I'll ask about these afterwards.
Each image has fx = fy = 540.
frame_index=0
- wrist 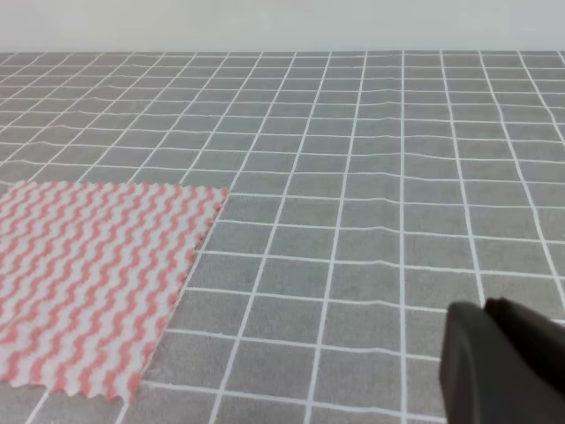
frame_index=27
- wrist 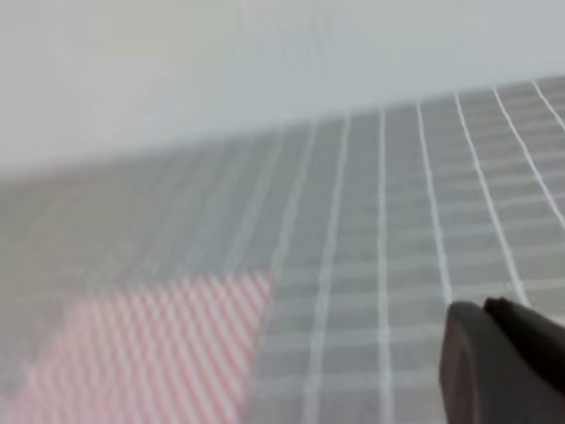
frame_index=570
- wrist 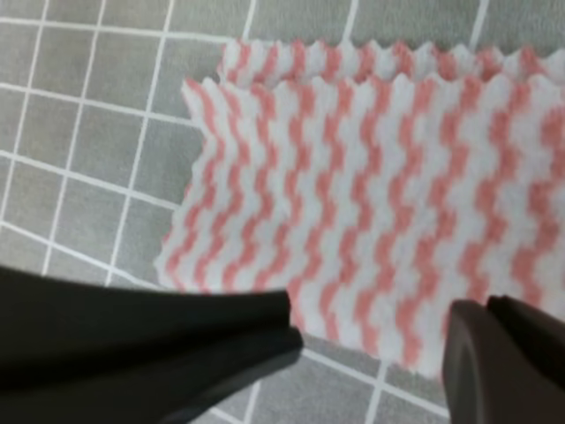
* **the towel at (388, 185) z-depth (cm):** 19.4
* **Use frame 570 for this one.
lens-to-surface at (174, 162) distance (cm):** 24.9
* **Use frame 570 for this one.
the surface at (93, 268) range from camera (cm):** 27.4
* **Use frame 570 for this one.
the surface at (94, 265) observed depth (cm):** 27.4
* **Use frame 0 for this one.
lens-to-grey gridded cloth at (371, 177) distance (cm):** 45.7
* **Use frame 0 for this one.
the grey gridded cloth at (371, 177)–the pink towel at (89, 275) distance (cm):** 23.9
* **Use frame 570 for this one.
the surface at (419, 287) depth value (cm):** 18.7
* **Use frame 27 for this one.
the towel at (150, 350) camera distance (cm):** 42.6
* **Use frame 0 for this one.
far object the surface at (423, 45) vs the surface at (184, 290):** surface at (423, 45)
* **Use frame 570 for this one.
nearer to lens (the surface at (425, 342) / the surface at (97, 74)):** surface at (425, 342)
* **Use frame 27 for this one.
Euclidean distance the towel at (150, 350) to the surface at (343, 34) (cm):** 48.9
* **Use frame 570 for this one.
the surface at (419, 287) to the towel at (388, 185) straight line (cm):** 3.8
